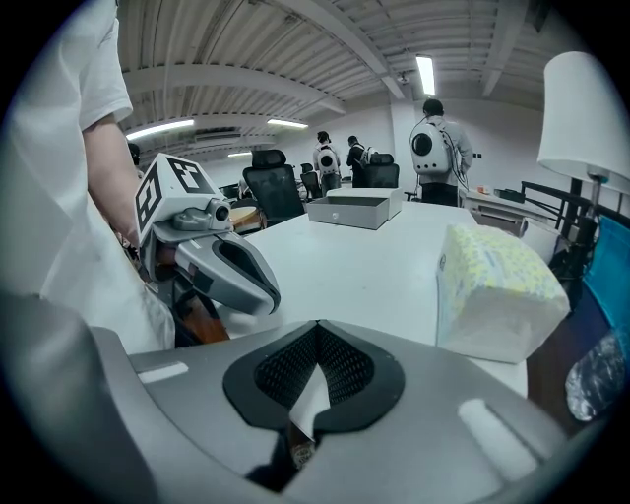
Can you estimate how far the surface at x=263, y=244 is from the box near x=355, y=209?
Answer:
It comes to 25.6 cm.
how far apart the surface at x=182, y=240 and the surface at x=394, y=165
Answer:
About 239.7 cm, straight-line.
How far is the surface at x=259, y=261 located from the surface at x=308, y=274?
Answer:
Looks like 9.1 cm.
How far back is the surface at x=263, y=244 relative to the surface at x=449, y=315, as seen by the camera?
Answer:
The surface at x=263, y=244 sits 27.2 cm further back.
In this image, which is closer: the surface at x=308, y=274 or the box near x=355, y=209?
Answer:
That's the surface at x=308, y=274.
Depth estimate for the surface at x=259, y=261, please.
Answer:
It's roughly 16.8 cm from the lens.
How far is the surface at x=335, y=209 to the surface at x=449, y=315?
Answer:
Best guess: 36.1 cm.
